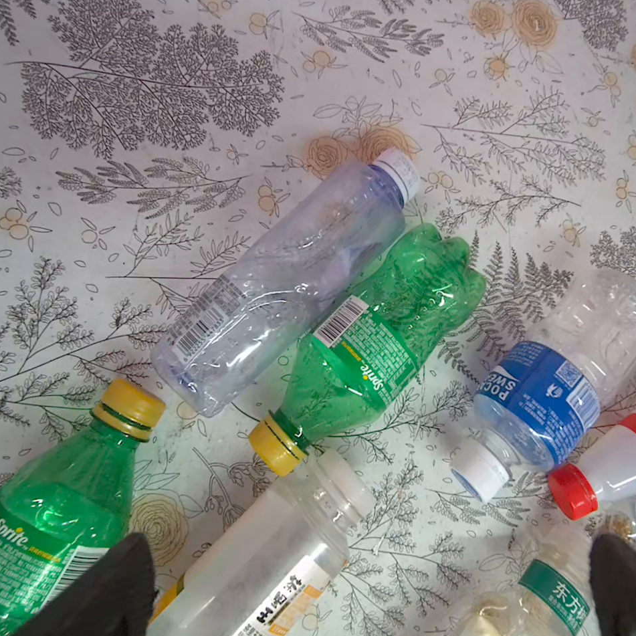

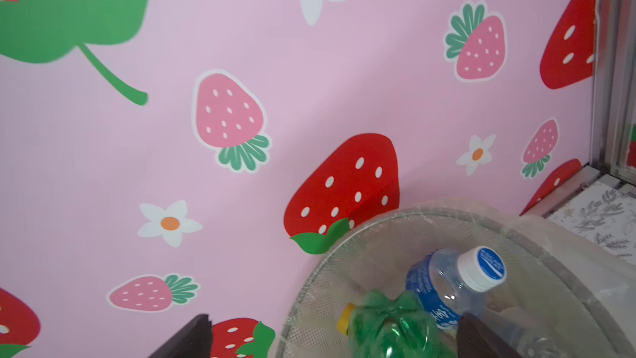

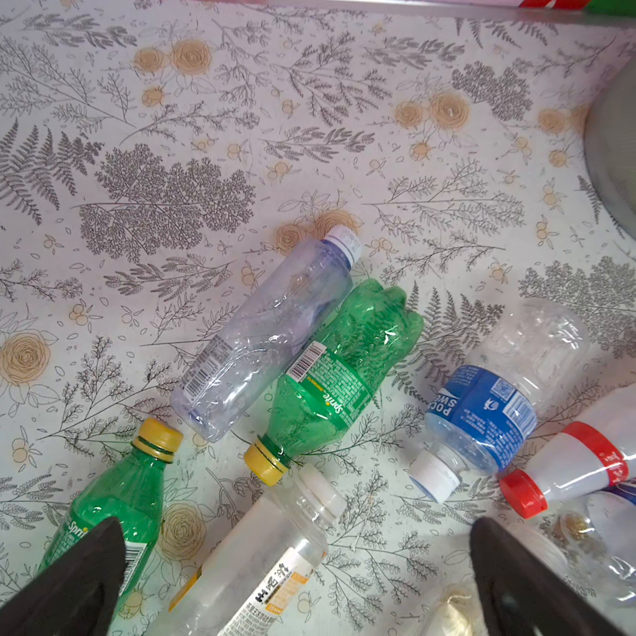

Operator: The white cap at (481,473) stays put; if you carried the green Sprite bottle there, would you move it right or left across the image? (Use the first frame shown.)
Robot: right
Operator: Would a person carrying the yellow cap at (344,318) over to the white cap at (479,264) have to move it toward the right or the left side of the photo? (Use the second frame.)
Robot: right
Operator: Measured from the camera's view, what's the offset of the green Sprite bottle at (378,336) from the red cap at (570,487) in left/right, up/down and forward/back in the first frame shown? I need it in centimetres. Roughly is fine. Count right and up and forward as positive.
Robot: -13, 10, -6
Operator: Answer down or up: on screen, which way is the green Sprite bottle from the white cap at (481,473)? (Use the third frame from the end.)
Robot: up
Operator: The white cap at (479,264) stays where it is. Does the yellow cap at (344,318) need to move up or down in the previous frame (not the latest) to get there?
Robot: up
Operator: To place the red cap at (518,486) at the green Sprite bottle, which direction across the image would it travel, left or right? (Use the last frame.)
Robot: left
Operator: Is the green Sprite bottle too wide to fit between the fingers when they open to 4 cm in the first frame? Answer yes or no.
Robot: yes
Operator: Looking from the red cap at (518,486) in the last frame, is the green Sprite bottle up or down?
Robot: up
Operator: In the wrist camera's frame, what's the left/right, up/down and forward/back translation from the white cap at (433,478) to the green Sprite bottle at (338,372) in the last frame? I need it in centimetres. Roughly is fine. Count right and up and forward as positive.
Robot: -7, 7, -1
